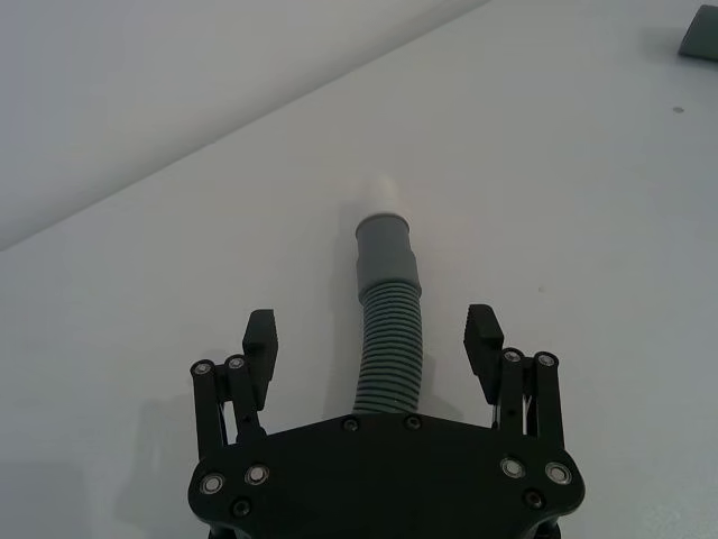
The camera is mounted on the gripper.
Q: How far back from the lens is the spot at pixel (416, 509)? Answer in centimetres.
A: ~9.5cm
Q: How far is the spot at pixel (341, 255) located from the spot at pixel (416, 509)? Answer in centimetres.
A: ~17.5cm
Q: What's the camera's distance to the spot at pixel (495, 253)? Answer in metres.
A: ~0.244m
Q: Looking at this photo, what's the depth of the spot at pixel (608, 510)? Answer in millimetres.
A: ~166mm
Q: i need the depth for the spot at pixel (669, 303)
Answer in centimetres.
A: ~21.6cm
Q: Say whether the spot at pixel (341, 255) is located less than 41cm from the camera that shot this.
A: yes
